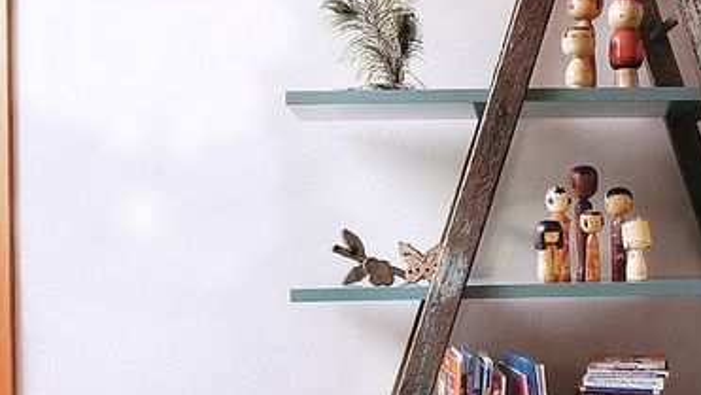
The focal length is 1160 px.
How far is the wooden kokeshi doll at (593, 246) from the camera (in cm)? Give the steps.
Opposite edges: (592, 209), (592, 283)
Physical span ≈ 18.4 cm
Apparent span = 283 - 209 = 74 px
Distance from the camera = focal length × physical span / apparent span = 1160 × 18.4 / 74 = 288.4 cm
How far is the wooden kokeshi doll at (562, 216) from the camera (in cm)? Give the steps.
Opposite edges: (558, 185), (558, 280)
Physical span ≈ 24.0 cm
Apparent span = 280 - 185 = 95 px
Distance from the camera = focal length × physical span / apparent span = 1160 × 24.0 / 95 = 293.1 cm
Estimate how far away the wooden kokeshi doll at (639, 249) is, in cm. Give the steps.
Opposite edges: (635, 216), (641, 282)
Physical span ≈ 16.5 cm
Apparent span = √((641 - 635)² + (282 - 216)²) = 66 px
Distance from the camera = focal length × physical span / apparent span = 1160 × 16.5 / 66 = 290.0 cm
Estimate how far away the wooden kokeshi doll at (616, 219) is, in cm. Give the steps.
Opposite edges: (618, 186), (618, 282)
Physical span ≈ 24.4 cm
Apparent span = 282 - 186 = 96 px
Distance from the camera = focal length × physical span / apparent span = 1160 × 24.4 / 96 = 294.8 cm
